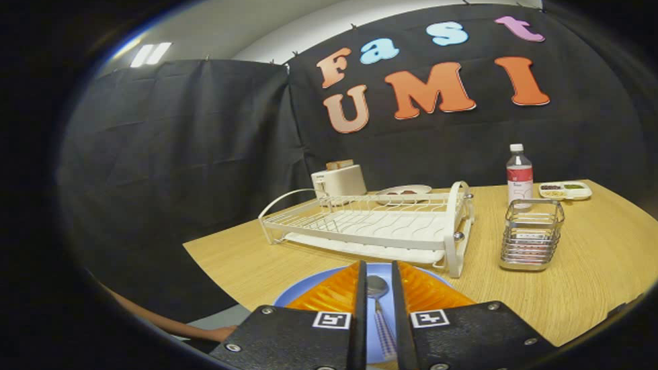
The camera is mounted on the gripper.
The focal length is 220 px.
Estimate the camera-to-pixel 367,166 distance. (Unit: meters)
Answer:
1.028 metres
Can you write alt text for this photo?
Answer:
A gripper reaches toward a spoon on a blue dish, with a white dish rack on a wooden table and the words "Fast UMI" on a black curtain behind.
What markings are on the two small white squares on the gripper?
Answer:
Black blocky marker patterns
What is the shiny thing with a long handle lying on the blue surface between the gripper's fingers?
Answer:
It looks like a metal spoon.
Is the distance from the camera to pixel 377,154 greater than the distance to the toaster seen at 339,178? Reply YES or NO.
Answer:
YES
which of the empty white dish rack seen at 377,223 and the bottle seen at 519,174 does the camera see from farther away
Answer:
the empty white dish rack
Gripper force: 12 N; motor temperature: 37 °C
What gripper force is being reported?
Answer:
The gripper force is 12 N.
